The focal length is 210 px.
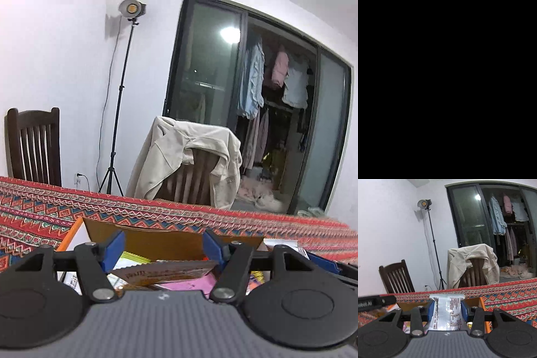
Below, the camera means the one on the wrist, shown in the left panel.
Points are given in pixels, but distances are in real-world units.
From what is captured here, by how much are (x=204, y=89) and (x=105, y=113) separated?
94.7 centimetres

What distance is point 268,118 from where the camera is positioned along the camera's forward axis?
291.6cm

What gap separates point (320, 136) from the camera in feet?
6.54

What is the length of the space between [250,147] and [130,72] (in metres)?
2.15

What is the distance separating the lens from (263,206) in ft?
8.53

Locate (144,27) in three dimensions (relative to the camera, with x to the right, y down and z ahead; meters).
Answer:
(-0.266, -1.299, 1.395)

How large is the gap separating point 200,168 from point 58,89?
87.9cm

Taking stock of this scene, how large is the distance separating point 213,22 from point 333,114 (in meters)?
1.77

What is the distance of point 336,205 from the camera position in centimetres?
211.1

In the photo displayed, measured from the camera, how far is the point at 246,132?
305.2 centimetres

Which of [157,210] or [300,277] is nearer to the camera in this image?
[300,277]

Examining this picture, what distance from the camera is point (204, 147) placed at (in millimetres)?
1061

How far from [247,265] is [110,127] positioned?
1.67m

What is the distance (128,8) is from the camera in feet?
3.84

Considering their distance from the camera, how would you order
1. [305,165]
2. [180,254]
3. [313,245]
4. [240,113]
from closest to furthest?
[180,254] → [313,245] → [305,165] → [240,113]

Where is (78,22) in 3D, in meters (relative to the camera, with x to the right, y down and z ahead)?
(-0.561, -0.919, 0.824)

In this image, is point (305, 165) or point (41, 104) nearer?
point (41, 104)

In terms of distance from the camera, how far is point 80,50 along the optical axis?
0.97 metres

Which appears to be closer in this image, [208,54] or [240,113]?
[208,54]

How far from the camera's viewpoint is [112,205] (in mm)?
495

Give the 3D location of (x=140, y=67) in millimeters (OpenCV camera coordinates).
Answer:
(-302, -928, 1511)

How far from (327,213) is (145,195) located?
8.197ft

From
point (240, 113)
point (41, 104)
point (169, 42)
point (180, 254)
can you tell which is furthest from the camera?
point (240, 113)
